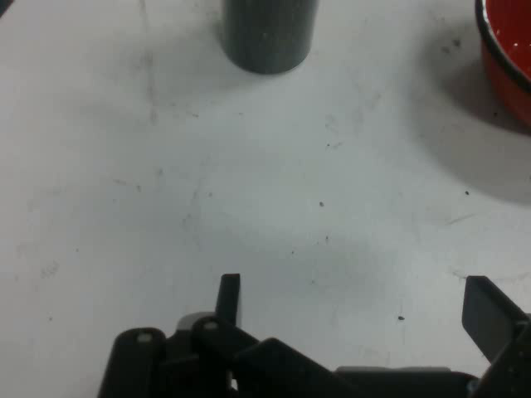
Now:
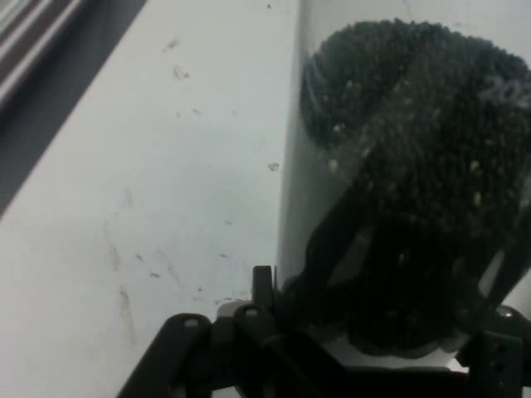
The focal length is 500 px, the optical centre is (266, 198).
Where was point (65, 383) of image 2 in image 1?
[96, 48]
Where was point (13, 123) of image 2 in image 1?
out of view
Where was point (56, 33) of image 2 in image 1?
out of view
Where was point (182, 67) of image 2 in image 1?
out of view
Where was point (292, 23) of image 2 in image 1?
out of view
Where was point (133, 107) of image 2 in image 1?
out of view
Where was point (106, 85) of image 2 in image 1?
out of view
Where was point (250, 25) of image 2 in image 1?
out of view
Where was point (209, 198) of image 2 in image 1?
out of view
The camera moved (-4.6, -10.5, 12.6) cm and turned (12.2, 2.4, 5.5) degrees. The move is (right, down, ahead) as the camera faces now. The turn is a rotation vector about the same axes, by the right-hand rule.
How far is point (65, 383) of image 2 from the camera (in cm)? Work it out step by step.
Match in image 1: (96, 48)
Lens distortion: small
Without the rotation = (96, 48) rotated by (-12.2, -2.4, -5.5) degrees = (71, 174)
Parallax in y = 174 - 383 = -209 px
Pixels from centre = 174 - 198 = -24 px
Depth = (focal length · move down - pixels from centre · move ahead) / parallax = (500 · (-10.5) - (-24) · 12.6) / (-209) = (-5250 - (-302.4)) / (-209) = -4947.6 / (-209) = 23.7 cm
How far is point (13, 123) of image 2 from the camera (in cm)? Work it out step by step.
Match in image 1: out of view, so can't triangulate
Estimated depth ≈ 49.4 cm
